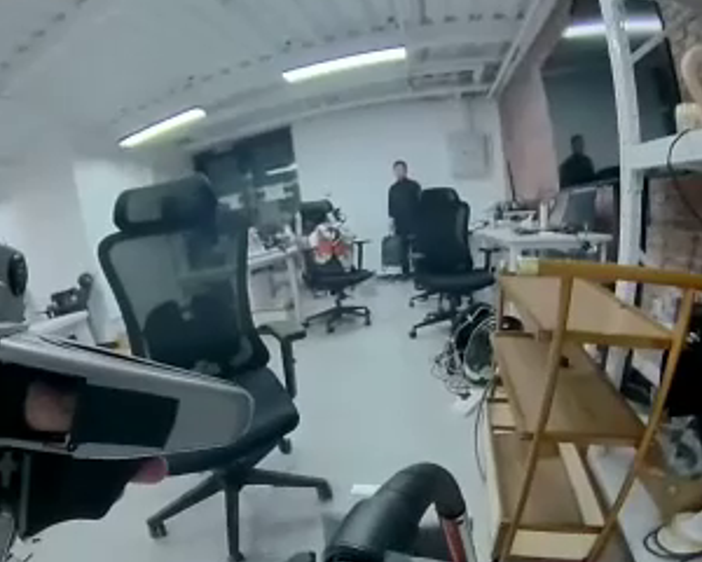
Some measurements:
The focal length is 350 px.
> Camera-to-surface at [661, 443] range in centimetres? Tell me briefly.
I'd say 62.9 cm.
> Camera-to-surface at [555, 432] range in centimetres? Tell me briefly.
I'd say 60.4 cm.
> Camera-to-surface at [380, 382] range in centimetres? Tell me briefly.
I'd say 197.1 cm.
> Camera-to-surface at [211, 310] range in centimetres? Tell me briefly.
I'd say 116.8 cm.
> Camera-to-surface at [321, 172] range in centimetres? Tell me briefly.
I'd say 519.0 cm.
